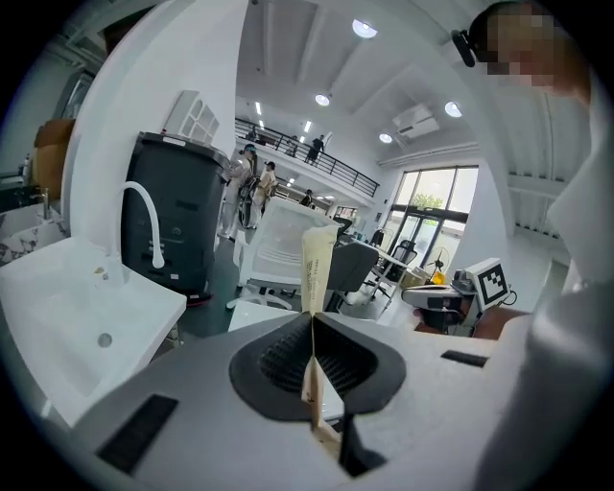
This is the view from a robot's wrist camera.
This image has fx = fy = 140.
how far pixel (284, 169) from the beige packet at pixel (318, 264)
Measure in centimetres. Around 626.7 cm, point to point.
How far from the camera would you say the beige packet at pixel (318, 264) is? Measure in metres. The depth is 0.117 m.
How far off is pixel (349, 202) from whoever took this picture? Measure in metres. It's roughly 6.743 m from the lens.
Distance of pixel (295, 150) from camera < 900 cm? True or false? True.
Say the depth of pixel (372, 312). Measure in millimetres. 1887 mm from the camera.
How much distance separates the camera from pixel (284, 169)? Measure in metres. About 5.500 m.
